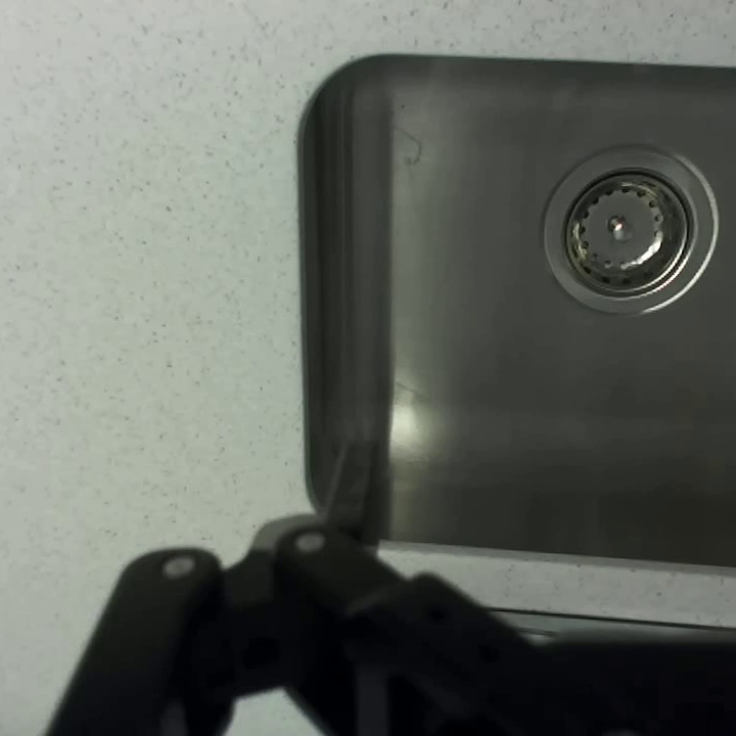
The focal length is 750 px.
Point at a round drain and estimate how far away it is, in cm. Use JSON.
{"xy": [631, 205], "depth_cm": 52.1}
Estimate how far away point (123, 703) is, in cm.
8.4
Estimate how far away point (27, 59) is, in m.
0.35
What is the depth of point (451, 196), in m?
0.52
